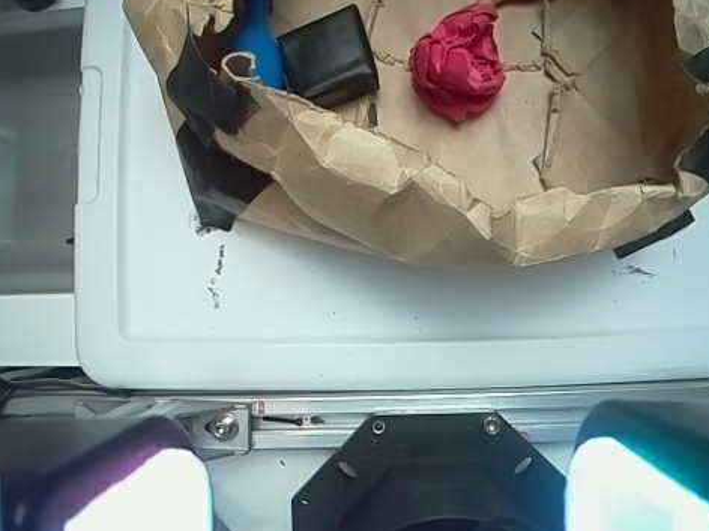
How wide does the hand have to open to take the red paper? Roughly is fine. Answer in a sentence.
My estimate is 2 in.
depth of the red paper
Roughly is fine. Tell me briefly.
10 in or so.
